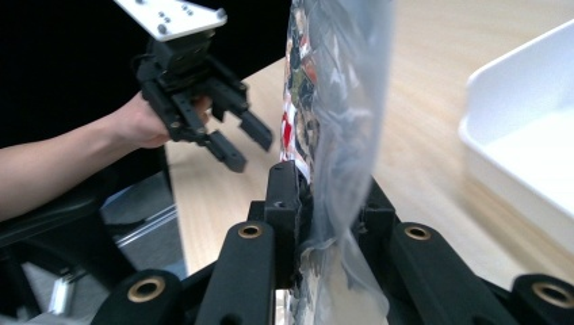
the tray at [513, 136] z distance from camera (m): 0.269
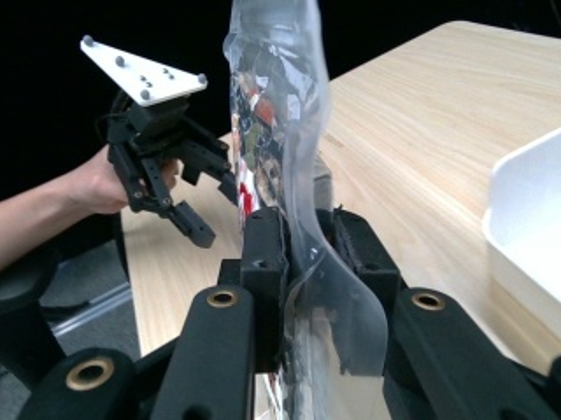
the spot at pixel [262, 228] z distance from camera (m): 0.096
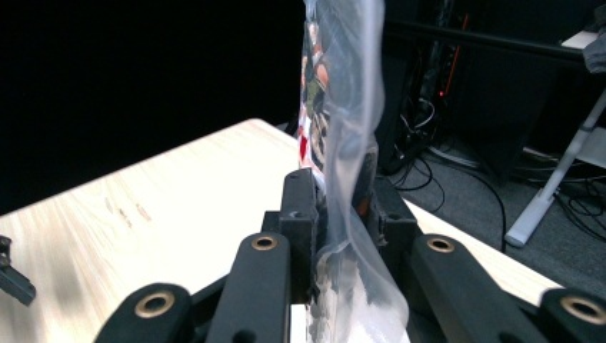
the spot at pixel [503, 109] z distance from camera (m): 1.342
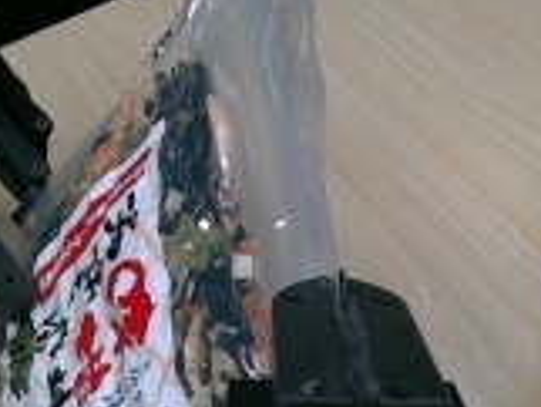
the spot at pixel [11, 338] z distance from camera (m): 0.257
